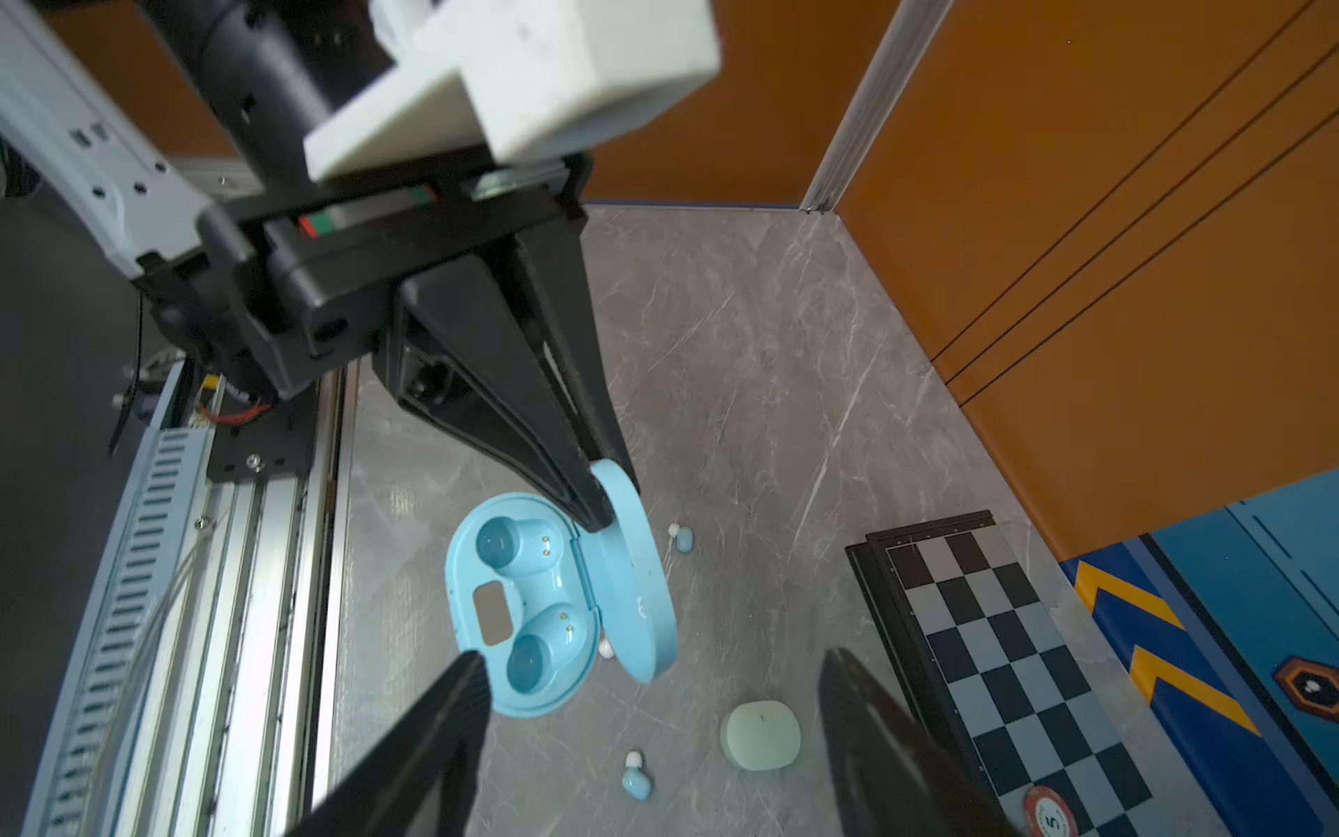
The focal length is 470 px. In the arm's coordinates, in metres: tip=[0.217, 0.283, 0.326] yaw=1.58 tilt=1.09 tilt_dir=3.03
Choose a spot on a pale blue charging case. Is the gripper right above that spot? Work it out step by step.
Pale blue charging case: pixel (550, 601)
Spot straight below the gripper: (554, 732)
Error right in the image ≈ -0.020 m
Error up in the image ≈ 0.023 m
Image right, in the arm's axes = (cos(yaw), sin(yaw)) = (cos(1.58), sin(1.58)) = (-0.009, 1.000)
Image up, in the arm's axes = (-sin(yaw), cos(yaw)) = (-1.000, -0.009)
Move = error right × image right + error up × image up = -0.020 × (-0.009, 1.000) + 0.023 × (-1.000, -0.009) = (-0.023, -0.020) m
New position = tip + move = (0.217, 0.283) + (-0.023, -0.020) = (0.194, 0.263) m
Distance to move = √((-0.023)² + (-0.020)²) = 0.030 m
Lined up (within 0.02 m)? 0.030 ≥ 0.02, so no
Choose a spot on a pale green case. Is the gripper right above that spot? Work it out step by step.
Pale green case: pixel (761, 731)
Spot straight below the gripper: (554, 732)
Error right in the image ≈ 0.150 m
Error up in the image ≈ 0.000 m
Image right, in the arm's axes = (cos(yaw), sin(yaw)) = (cos(1.58), sin(1.58)) = (-0.009, 1.000)
Image up, in the arm's axes = (-sin(yaw), cos(yaw)) = (-1.000, -0.009)
Move = error right × image right + error up × image up = 0.150 × (-0.009, 1.000) + 0.000 × (-1.000, -0.009) = (-0.001, 0.150) m
New position = tip + move = (0.217, 0.283) + (-0.001, 0.150) = (0.216, 0.433) m
Distance to move = √((-0.001)² + 0.150²) = 0.150 m
Lined up (within 0.02 m)? 0.150 ≥ 0.02, so no
